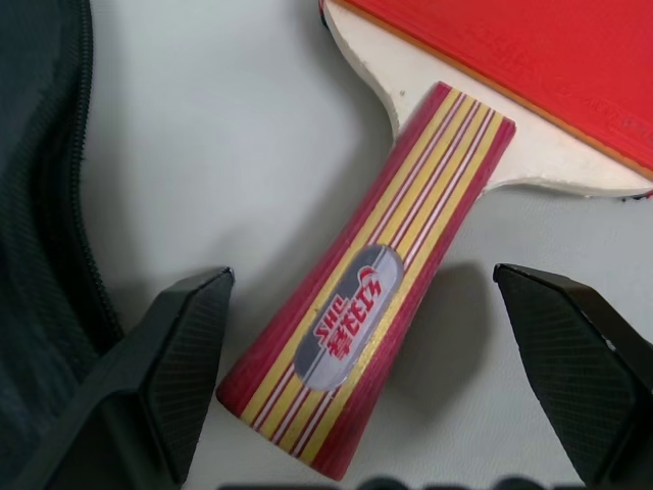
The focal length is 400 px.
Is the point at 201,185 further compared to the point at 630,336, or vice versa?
the point at 201,185

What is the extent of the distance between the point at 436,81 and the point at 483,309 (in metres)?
0.068

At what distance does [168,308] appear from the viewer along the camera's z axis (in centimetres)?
7.4

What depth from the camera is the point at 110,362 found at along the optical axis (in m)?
0.063

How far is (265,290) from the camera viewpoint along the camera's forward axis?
0.372ft

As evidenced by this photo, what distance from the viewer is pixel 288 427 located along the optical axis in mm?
83

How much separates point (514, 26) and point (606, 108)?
3.6 centimetres

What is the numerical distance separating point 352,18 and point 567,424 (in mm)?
119

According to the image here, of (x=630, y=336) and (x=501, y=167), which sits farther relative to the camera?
(x=501, y=167)

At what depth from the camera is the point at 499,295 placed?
114 millimetres

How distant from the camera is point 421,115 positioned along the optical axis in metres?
0.111

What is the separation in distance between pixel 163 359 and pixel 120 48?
114 mm

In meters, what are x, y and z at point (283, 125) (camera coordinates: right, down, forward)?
(-0.012, -0.038, 0.127)

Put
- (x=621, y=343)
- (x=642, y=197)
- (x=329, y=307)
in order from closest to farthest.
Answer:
1. (x=621, y=343)
2. (x=329, y=307)
3. (x=642, y=197)

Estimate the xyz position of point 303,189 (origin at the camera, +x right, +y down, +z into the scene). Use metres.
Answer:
(-0.005, -0.017, 0.122)

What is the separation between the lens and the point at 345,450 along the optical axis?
85 millimetres

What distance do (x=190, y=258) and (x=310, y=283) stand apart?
0.039 m

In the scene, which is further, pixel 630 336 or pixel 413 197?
pixel 413 197

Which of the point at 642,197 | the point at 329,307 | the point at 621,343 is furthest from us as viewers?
the point at 642,197

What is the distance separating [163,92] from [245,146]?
0.033m

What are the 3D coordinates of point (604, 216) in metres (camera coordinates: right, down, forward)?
(0.089, -0.009, 0.126)

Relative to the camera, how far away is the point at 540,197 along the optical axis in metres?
0.128

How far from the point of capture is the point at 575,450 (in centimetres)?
7.3
